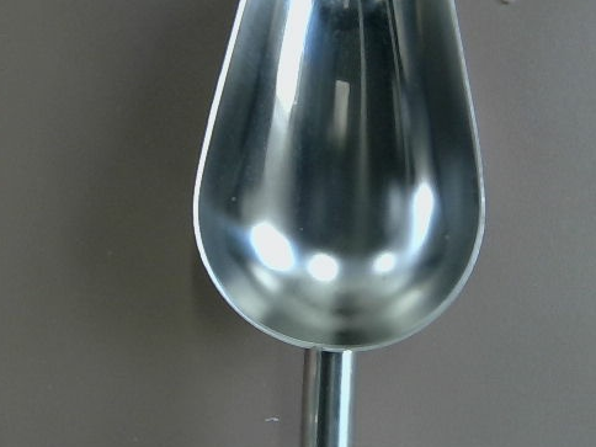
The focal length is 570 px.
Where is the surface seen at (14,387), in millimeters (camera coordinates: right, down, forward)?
(-122, 71, 246)

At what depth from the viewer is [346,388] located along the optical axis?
24.0 cm

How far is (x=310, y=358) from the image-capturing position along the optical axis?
240 mm

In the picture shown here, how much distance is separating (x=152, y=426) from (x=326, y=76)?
0.16m

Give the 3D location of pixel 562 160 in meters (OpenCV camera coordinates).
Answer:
(0.106, -0.025, 0.228)

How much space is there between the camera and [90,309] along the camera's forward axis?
0.793ft

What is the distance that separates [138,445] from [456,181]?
17.4 centimetres

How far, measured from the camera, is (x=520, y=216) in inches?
9.09

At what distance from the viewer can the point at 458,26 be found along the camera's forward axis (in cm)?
22.1

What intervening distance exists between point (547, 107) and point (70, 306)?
0.21 metres

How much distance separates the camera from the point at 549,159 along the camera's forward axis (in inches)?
8.98

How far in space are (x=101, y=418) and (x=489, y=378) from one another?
0.17 metres

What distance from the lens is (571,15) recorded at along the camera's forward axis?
8.74 inches

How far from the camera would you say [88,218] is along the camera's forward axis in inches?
9.37

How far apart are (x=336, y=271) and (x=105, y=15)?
0.14 metres

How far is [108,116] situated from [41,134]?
0.03 metres

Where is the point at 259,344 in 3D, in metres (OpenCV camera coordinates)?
(-0.016, 0.051, 0.241)

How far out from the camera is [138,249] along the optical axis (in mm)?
238

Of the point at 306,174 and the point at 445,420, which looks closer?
the point at 306,174
